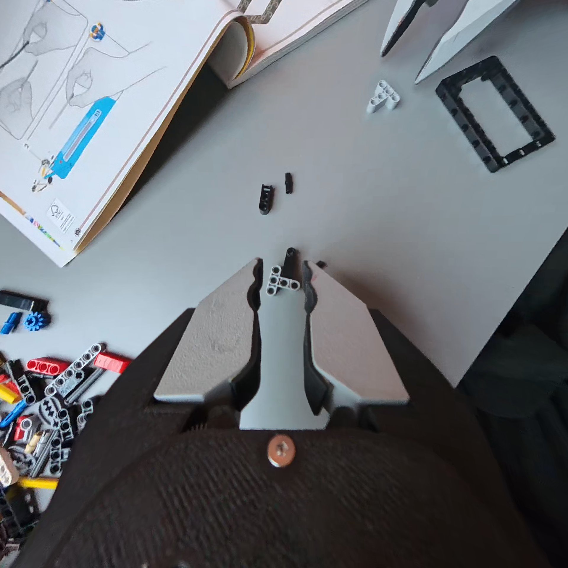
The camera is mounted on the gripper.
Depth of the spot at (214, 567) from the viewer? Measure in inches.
1.4 in

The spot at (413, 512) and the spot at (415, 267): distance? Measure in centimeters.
17.3 cm

